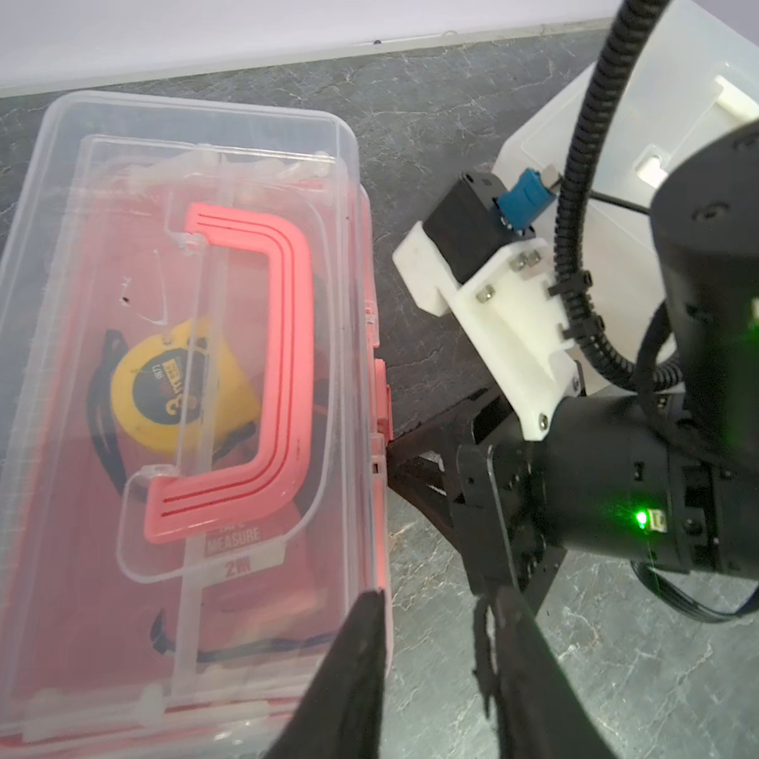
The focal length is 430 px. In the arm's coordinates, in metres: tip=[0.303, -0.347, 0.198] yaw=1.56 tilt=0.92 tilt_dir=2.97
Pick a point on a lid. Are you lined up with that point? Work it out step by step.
Lid: pixel (148, 546)
Where the gripper would land if lowered vertically: (370, 597)
Gap right in the picture ≈ -0.075 m
Gap up in the picture ≈ 0.015 m
Picture right, in the arm's axes = (cos(yaw), sin(yaw)) = (cos(1.56), sin(1.56)) = (0.011, 1.000)
Picture up, in the arm's axes = (-sin(yaw), cos(yaw)) = (-1.000, 0.011)
Move = gap right × picture right + gap up × picture up = -0.075 × (0.011, 1.000) + 0.015 × (-1.000, 0.011) = (-0.016, -0.075) m
Target = tip + move = (0.303, -0.347) + (-0.016, -0.075) = (0.287, -0.422) m
Distance to move = √((-0.016)² + (-0.075)²) = 0.077 m
Lined up (within 0.02 m)? 0.077 ≥ 0.02, so no
